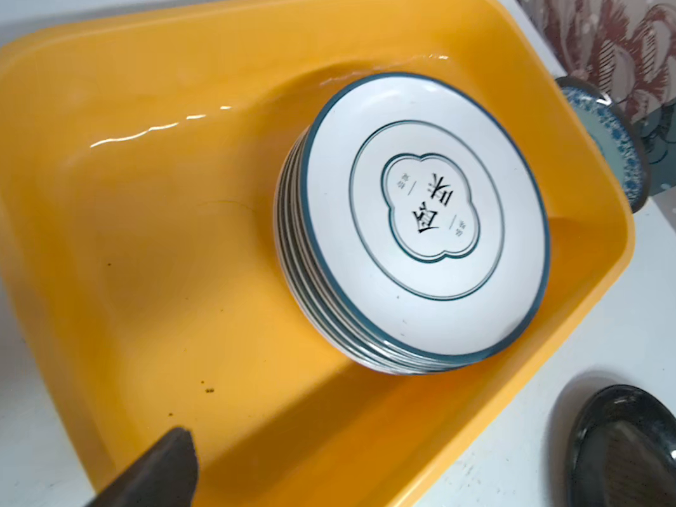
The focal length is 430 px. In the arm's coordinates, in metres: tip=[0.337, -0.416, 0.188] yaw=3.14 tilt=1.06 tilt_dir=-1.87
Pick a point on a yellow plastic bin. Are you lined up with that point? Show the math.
Yellow plastic bin: pixel (131, 124)
Where the gripper would land if it went straight down: (254, 455)
Error right in the image: about -0.097 m
Error up in the image: about 0.156 m
Image right, in the arm's axes = (cos(yaw), sin(yaw)) = (cos(3.14), sin(3.14)) = (-1.000, 0.002)
Image up, in the arm's axes = (-sin(yaw), cos(yaw)) = (-0.002, -1.000)
Move = error right * image right + error up * image up = -0.097 * (-1.000, 0.002) + 0.156 * (-0.002, -1.000) = (0.097, -0.156) m
Target = tip + move = (0.337, -0.416) + (0.097, -0.156) = (0.434, -0.572) m
Length of the move = sqrt(0.097^2 + (-0.156)^2) = 0.184 m
Lined up (within 0.02 m)? 0.184 >= 0.02, so no
